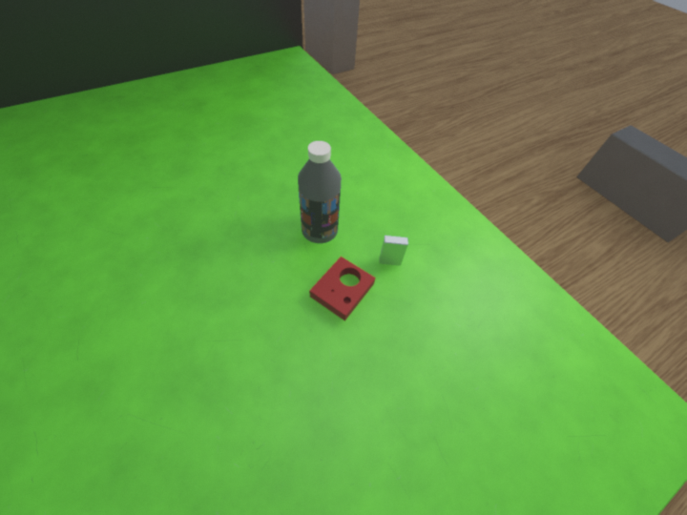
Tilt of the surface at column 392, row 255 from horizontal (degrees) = 90
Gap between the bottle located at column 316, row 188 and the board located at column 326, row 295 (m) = 0.05
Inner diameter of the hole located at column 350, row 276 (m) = 0.03
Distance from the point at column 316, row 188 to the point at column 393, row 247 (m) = 0.15
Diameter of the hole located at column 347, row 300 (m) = 0.01
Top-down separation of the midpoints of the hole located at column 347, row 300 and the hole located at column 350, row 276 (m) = 0.04
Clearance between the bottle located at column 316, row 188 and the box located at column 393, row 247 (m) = 0.08
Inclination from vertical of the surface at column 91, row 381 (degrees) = 90
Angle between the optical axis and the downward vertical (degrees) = 35
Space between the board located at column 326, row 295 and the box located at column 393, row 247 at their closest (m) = 0.04
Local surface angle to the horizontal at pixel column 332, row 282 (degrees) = 0
